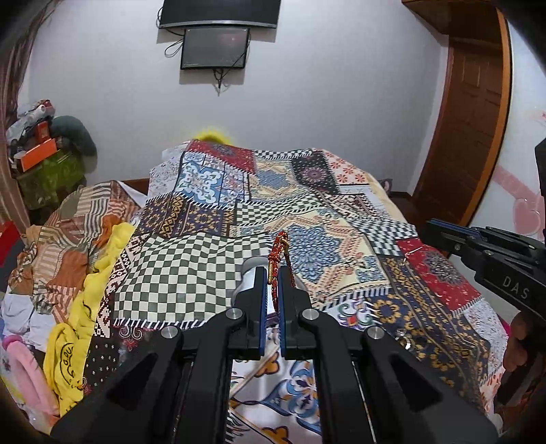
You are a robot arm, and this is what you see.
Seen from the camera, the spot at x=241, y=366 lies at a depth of 194 millimeters.
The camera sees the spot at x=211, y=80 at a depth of 1061 millimeters.
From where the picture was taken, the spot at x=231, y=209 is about 506 millimeters away.
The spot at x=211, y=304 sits 259 millimeters from the camera.
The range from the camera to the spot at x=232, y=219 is 476 millimeters.
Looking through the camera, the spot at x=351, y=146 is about 1567 millimeters away.
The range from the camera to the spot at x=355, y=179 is 725 millimeters.
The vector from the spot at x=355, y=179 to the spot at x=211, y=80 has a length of 1058 millimeters.
